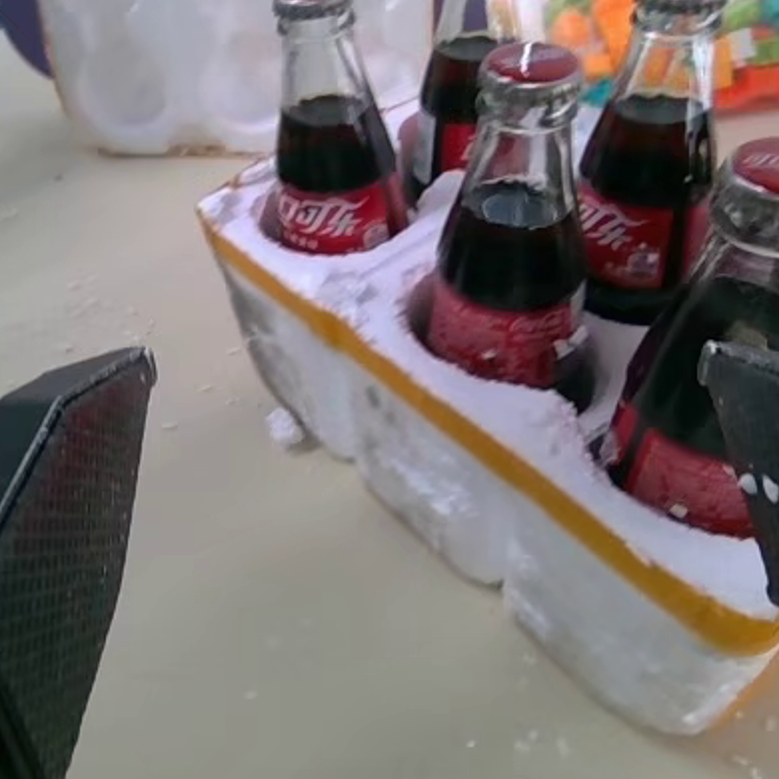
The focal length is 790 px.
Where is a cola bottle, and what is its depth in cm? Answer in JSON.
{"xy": [648, 162], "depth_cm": 26.1}
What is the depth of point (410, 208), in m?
0.35
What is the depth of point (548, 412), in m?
0.22
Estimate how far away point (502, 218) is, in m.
0.23
